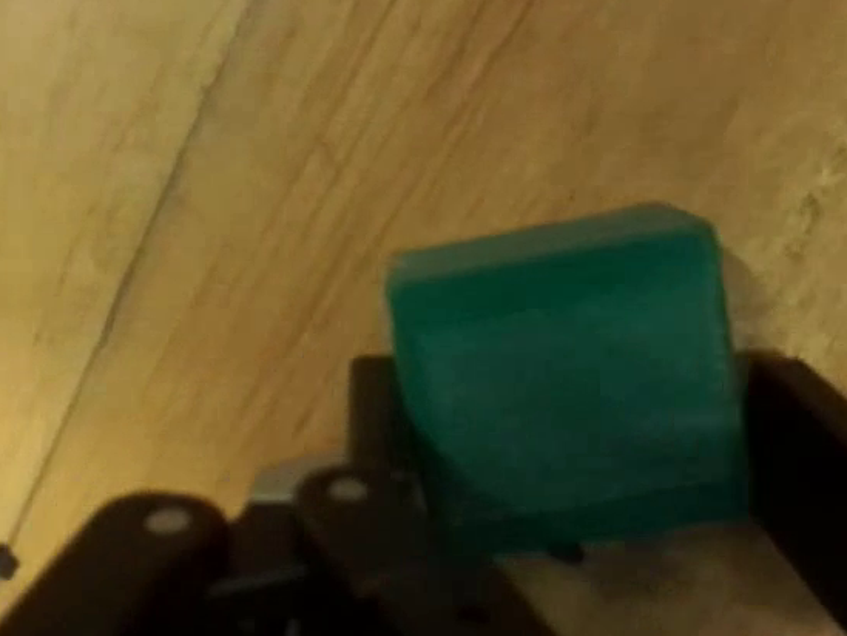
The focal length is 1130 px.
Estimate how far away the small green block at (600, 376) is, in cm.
14.2
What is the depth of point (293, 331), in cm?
17.4
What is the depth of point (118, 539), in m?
0.111
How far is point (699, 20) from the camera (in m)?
0.162
